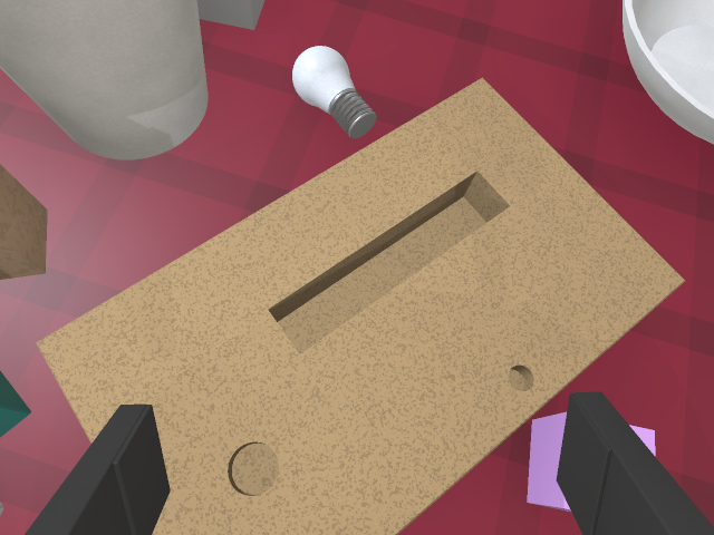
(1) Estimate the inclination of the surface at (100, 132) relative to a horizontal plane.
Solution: About 83 deg
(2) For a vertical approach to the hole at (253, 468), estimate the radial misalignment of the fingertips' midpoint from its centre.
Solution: About 27 millimetres
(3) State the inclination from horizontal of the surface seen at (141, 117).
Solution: About 83 deg
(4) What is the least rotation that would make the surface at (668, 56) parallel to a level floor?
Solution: About 0 deg
